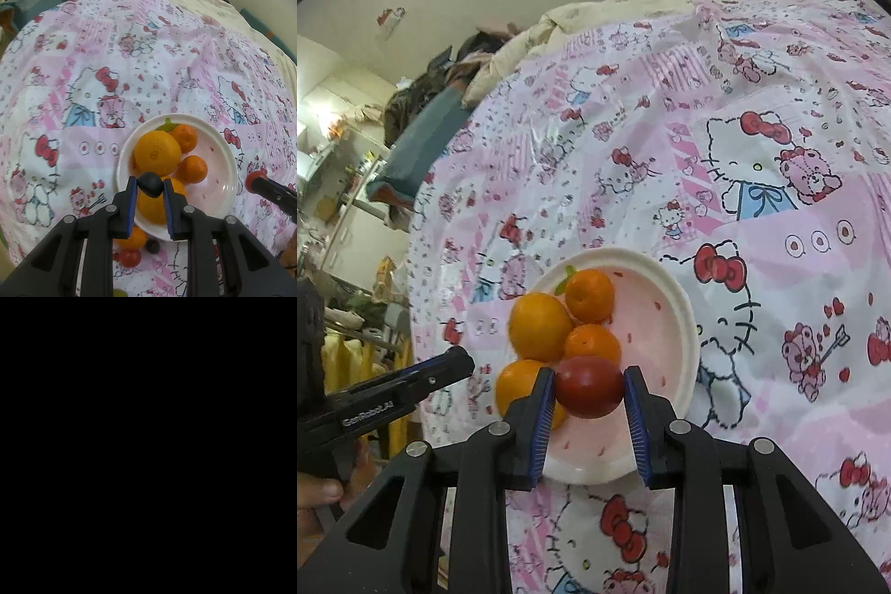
I'd like to know how much farther the plate at x=674, y=320 is than pixel x=611, y=409 from where the camera is. Give it in inches. Reply in plain English.
Looks like 3.2 inches.

I'd like to know how much farther pixel x=668, y=75 is than the red tomato at x=589, y=386 from where the camera is. Give it in inches. Reply in plain English.
Looks like 6.5 inches.

I'd like to know how much farther pixel x=613, y=452 is than pixel x=793, y=383 from where the camera is. Give it in inches. Reply in plain English.
Looks like 1.6 inches.

I'd like to know how much farther pixel x=376, y=227 is than pixel x=624, y=149 from where the camera is. Give it in inches. Reply in plain English.
Looks like 65.9 inches.

Estimate depth: pixel x=685, y=157. Give it in inches. Reply in plain English.
Somewhere near 9.8 inches.

